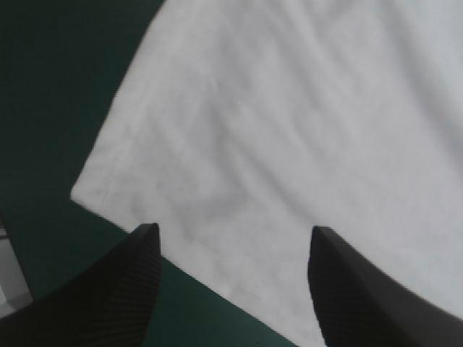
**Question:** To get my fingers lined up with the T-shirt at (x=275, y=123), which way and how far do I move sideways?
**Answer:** 2.7 centimeters to the right

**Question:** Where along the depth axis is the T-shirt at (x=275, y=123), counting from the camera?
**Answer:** 22.7 centimeters

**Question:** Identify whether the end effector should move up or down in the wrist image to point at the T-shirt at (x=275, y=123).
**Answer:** up

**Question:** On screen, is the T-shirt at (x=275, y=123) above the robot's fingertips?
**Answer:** yes

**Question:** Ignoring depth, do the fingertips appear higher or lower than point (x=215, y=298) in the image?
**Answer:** higher

